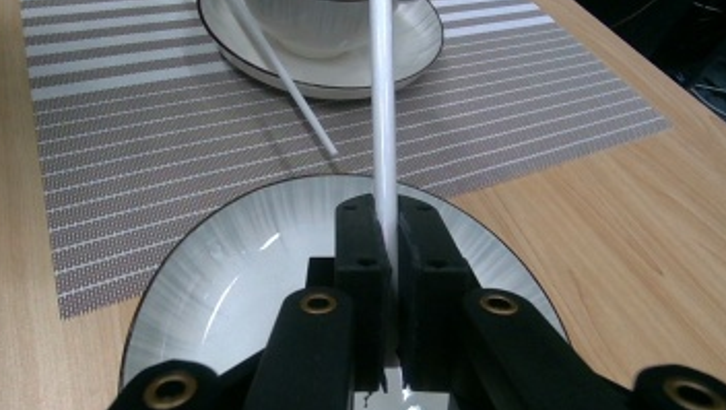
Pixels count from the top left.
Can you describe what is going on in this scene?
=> A black gripper holds a thin white stick upright over a pale plate with a dark rim on a wooden table. Behind it, another dark-rimmed dish with a bowl on it sits on a striped woven placemat, with a second white stick leaning across it.
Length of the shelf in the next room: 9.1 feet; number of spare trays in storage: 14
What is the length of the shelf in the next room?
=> 9.1 feet
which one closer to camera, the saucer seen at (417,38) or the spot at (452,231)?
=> the spot at (452,231)
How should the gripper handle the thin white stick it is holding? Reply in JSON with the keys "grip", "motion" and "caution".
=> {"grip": "firm but gentle, with the stick pinched between both fingers", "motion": "lift it clear of the dishes, then move slowly", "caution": "avoid knocking the dishes or bending the stick"}
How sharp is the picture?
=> It is a little soft and grainy, but the main objects are still clear.
